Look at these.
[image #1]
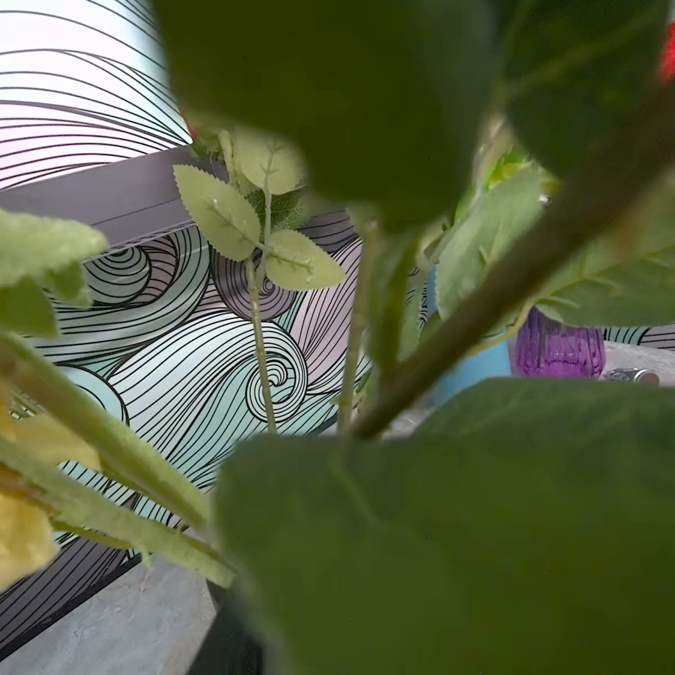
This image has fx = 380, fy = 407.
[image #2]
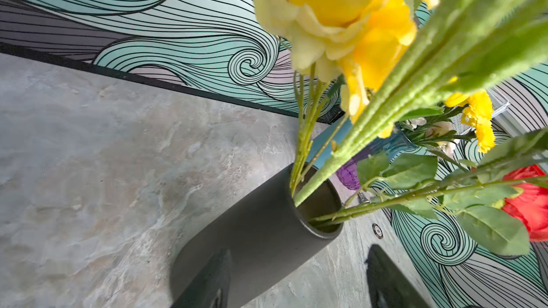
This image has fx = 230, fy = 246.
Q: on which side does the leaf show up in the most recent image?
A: Right
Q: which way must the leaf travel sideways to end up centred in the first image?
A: Right
